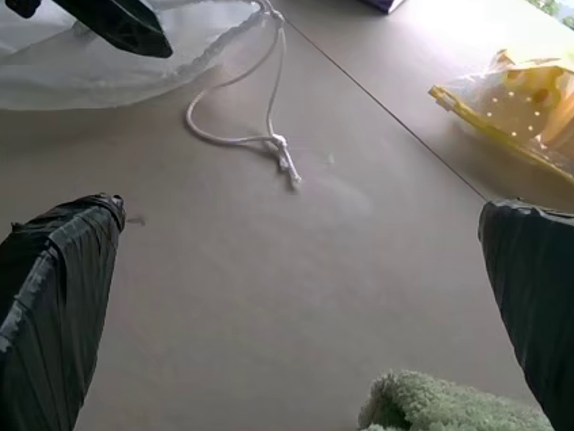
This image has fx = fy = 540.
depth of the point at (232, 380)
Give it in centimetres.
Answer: 20.2 cm
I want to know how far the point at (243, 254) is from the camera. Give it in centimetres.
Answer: 24.8 cm
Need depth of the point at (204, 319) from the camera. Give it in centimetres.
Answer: 21.8 cm
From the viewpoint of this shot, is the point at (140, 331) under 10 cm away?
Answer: no
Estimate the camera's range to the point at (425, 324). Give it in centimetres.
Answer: 25.4 cm
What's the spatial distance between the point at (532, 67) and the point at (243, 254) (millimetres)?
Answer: 267 mm
